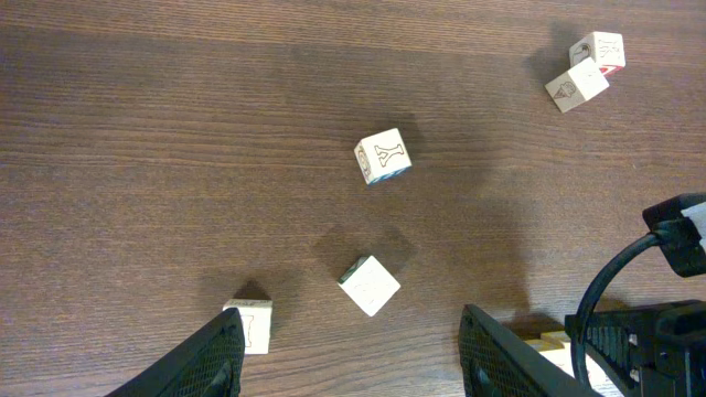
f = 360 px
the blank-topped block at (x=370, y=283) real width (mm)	35
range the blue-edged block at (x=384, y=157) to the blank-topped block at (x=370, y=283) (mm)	91
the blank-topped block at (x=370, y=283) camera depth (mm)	246
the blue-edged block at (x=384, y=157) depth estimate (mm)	260
